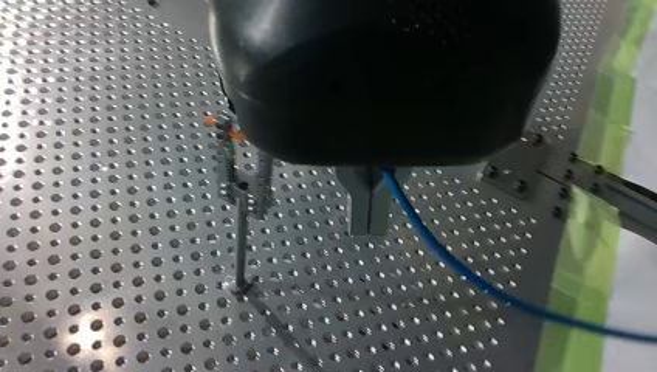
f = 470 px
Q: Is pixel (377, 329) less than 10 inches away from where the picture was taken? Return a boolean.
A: false
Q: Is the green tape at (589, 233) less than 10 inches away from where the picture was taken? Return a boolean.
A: false
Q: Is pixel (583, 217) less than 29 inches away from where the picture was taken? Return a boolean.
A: true
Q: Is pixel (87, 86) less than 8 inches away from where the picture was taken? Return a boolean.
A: false
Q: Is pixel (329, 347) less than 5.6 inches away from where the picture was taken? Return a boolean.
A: false
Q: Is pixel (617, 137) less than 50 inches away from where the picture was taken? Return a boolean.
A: true
